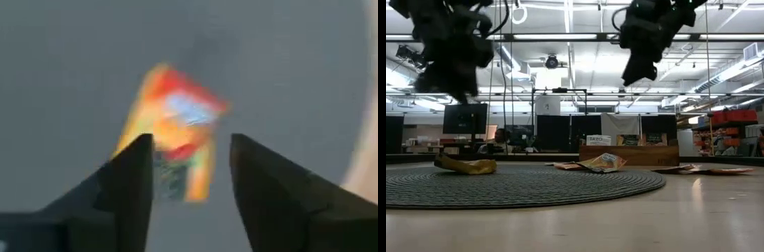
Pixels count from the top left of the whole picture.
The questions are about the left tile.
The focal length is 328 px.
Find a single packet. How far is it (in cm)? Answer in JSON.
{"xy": [176, 127], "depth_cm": 21.6}
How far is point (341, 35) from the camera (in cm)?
29.3
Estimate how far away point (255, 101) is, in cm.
25.3
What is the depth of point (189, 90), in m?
0.224
